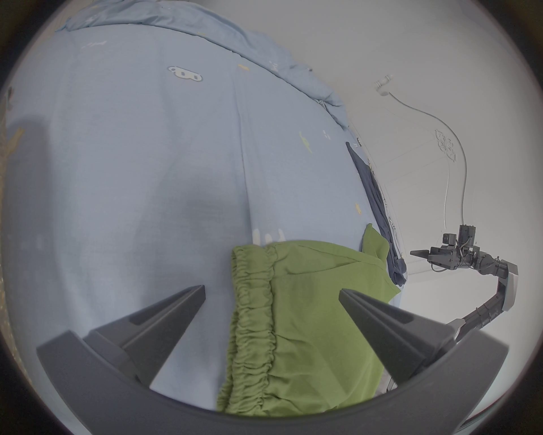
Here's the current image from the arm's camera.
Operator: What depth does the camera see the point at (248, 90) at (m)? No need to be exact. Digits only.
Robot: 0.21
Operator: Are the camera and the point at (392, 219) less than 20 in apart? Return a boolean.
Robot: False
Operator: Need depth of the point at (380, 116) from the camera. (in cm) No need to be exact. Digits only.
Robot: 79
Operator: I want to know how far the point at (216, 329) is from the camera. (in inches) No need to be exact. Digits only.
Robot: 3
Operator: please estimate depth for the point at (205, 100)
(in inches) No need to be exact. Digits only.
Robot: 5
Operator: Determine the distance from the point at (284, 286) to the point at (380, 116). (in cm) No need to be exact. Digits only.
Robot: 130
